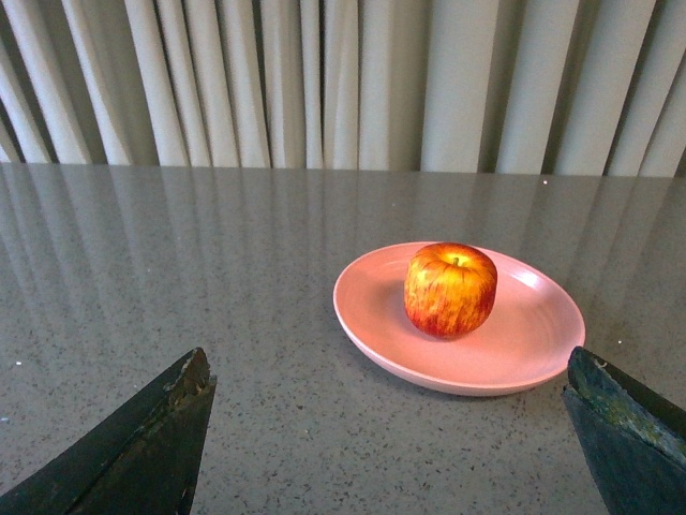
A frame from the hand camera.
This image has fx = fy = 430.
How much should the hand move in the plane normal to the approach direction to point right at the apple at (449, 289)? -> 6.6cm right; 9.5cm down
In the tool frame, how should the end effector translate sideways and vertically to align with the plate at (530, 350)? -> 13.4cm right; 15.0cm down
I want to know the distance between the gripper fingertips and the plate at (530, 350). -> 26.3cm
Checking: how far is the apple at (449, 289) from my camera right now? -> 29.9cm
